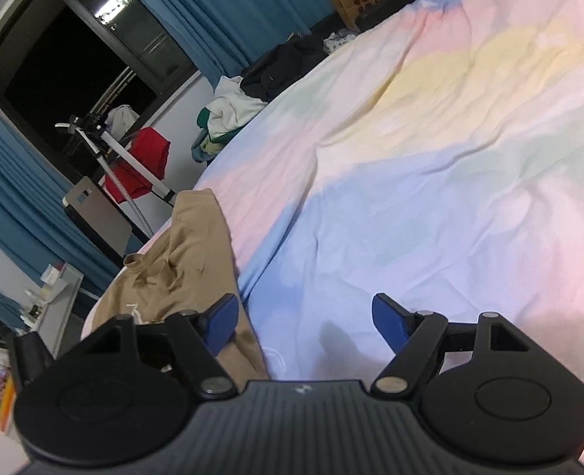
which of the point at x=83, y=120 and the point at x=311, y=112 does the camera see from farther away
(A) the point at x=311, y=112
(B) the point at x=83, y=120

B

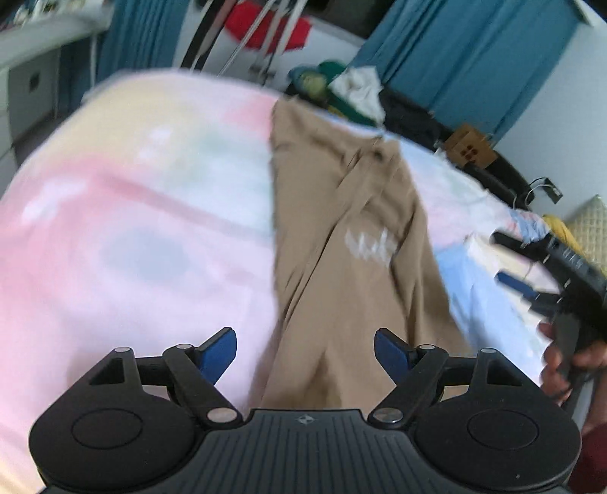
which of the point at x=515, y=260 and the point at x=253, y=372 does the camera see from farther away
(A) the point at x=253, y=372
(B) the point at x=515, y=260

B

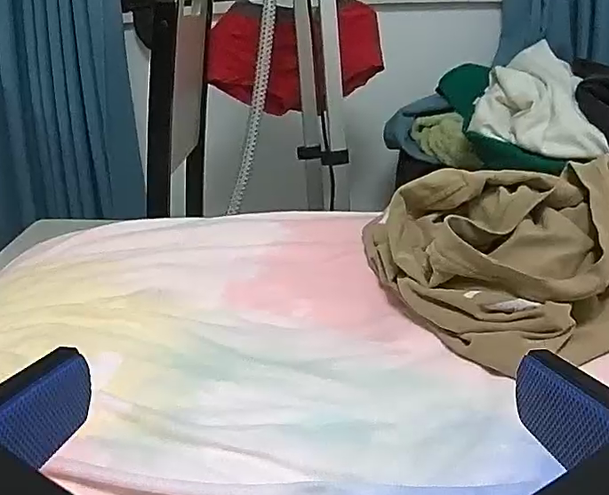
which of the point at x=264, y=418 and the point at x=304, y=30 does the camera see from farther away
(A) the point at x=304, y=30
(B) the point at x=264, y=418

A

